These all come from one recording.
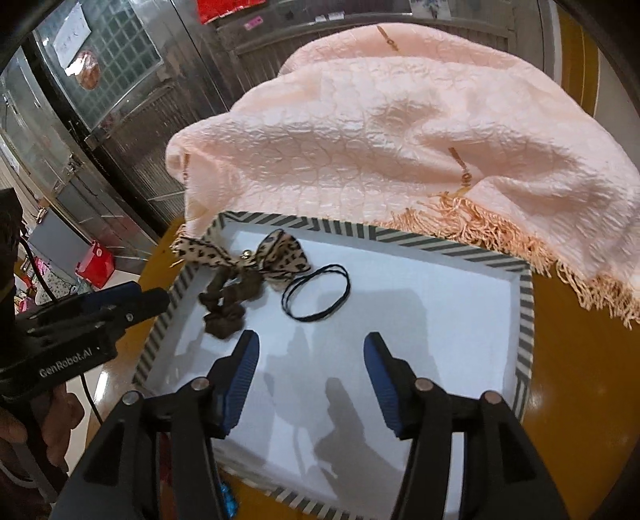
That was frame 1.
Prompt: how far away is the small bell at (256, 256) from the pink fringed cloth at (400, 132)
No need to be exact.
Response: ~202 mm

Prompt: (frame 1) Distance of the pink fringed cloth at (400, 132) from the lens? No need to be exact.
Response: ~220 mm

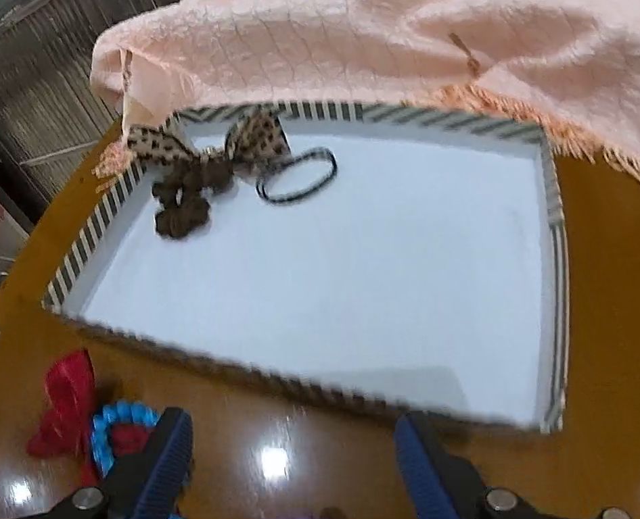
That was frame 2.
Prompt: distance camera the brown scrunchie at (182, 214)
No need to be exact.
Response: ~301 mm

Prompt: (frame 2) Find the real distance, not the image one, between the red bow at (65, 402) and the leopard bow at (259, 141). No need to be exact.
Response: ~243 mm

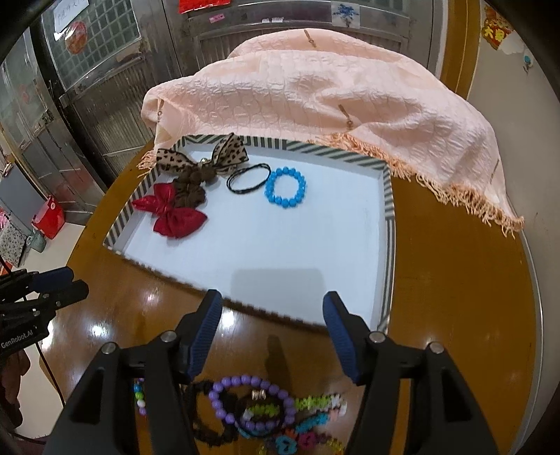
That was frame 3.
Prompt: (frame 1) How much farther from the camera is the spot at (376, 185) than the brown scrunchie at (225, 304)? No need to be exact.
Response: ~51 mm

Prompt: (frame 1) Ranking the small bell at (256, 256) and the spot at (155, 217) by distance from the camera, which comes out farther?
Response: the spot at (155, 217)

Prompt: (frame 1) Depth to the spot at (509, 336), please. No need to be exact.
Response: ~152 mm

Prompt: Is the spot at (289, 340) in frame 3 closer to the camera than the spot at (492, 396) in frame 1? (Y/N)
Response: N

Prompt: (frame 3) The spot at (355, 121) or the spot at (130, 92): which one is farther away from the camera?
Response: the spot at (130, 92)

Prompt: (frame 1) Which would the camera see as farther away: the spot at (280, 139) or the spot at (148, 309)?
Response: the spot at (280, 139)

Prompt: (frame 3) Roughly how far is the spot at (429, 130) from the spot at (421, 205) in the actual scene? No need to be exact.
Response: ~121 mm

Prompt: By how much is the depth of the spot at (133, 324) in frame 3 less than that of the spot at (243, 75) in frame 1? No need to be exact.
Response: 233 mm

